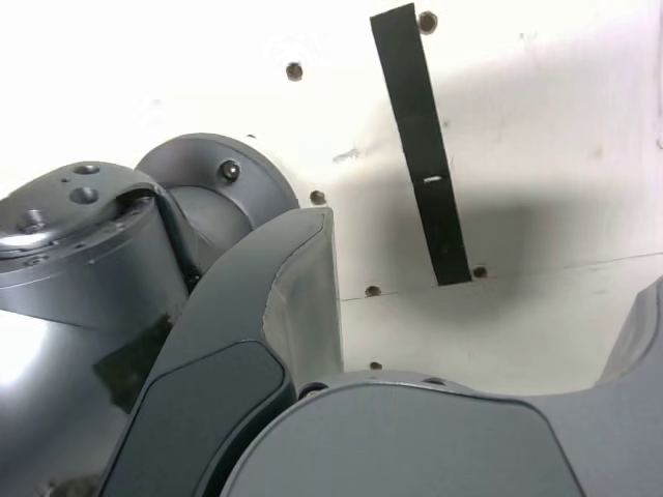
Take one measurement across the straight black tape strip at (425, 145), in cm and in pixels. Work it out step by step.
Real size ≈ 1.9 cm
Endpoints: (403, 150), (442, 142)
Size in the image = √((442 − 403)² + (150 − 142)²) = 40 px
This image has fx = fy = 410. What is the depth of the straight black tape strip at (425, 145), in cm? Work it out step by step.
Depth = focal length × real size ÷ size in the image = 410 × 1.9 ÷ 40 = 19.5 cm
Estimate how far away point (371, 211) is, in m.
0.227
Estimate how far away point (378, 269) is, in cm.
24.6
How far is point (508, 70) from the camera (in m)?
0.180
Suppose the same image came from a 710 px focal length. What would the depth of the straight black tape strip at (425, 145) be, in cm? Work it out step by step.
Depth = focal length × real size ÷ size in the image = 710 × 1.9 ÷ 40 = 33.7 cm
